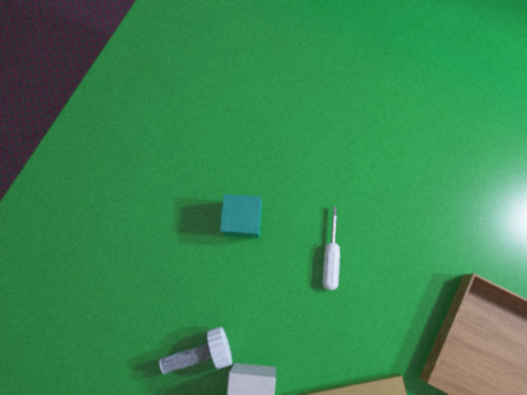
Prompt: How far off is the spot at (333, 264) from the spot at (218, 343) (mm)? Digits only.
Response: 142

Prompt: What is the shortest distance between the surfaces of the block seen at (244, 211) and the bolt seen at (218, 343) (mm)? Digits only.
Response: 96

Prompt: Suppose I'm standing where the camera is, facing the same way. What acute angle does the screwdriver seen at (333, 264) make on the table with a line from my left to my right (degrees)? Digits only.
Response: 85

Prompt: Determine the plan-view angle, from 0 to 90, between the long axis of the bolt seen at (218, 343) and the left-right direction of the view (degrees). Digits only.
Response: 17

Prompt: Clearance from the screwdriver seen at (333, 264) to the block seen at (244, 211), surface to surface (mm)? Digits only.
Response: 73

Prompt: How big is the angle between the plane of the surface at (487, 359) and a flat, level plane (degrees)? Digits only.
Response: 0

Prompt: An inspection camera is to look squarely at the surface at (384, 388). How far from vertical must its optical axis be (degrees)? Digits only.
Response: 0

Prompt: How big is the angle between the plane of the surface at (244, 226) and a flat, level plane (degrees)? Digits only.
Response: 0

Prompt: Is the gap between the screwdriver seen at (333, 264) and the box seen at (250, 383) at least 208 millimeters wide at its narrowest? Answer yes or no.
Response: No.

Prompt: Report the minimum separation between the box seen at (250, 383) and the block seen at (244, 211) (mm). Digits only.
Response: 133

